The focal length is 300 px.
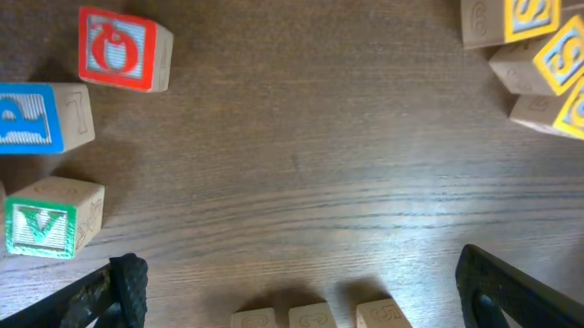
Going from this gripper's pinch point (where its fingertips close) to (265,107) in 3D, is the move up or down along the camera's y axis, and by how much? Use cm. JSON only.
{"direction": "up", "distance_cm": 6.7}

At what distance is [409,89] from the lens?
0.598 feet

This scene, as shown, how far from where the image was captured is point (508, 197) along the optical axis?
0.709ft

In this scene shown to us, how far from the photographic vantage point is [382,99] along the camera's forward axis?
7.15 inches

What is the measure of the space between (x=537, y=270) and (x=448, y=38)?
20.4 centimetres

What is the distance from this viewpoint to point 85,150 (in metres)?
0.164

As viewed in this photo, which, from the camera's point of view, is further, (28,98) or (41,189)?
(41,189)

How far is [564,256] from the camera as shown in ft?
0.789

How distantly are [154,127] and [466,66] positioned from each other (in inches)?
7.54

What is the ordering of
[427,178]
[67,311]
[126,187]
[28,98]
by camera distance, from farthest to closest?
[427,178] > [126,187] > [28,98] > [67,311]

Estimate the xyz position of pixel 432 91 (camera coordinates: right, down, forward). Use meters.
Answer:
(0.088, -0.046, 0.185)

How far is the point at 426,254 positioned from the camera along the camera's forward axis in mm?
219

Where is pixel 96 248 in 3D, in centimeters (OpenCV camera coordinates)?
(-12.0, 5.1, 18.0)

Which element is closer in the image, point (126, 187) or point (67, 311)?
point (67, 311)

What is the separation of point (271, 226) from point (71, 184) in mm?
116

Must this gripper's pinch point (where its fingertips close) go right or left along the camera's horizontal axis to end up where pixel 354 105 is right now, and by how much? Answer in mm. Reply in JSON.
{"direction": "right", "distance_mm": 39}

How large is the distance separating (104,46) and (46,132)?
0.047 metres

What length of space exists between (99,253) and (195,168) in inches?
3.22

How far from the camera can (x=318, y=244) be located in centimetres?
20.3

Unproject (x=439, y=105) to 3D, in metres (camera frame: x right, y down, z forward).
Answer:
(0.094, -0.038, 0.188)

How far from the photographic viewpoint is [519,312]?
6.3 centimetres

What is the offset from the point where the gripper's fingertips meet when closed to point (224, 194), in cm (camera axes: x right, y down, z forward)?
(-4.1, -1.5, 8.8)

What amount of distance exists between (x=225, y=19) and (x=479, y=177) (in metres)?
0.195

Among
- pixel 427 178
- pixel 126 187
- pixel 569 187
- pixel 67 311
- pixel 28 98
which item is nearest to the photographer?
pixel 67 311

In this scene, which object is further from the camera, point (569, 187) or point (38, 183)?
point (569, 187)

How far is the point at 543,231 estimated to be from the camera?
0.230m

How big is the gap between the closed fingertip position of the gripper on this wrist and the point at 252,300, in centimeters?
13.1
